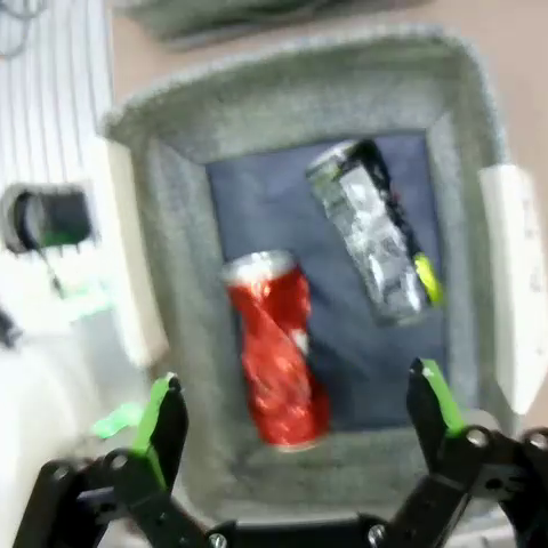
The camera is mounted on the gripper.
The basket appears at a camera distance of 22.1 centimetres.
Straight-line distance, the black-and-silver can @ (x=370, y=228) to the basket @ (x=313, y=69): 10.3 centimetres.
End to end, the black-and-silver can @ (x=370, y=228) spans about 12.7 centimetres.
